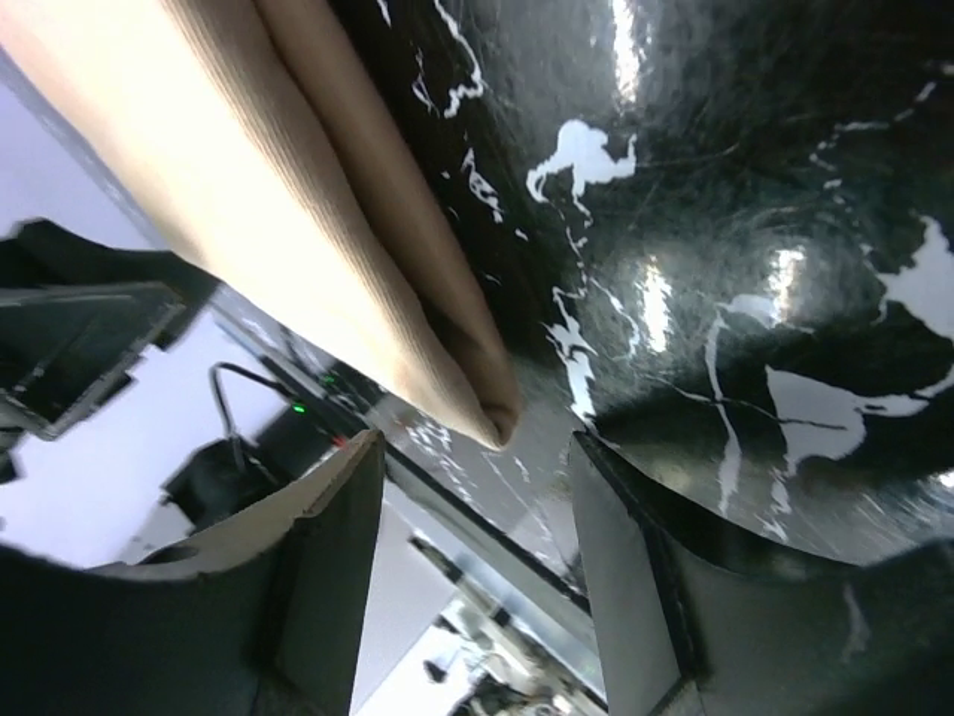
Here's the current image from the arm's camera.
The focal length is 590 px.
[request] Is the tan cloth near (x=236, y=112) within 1.7 inches of the gripper's line of approach? Answer yes or no.
[reply] no
[request] Can you tell how far the tan cloth is from the camera?
[reply] 3 inches
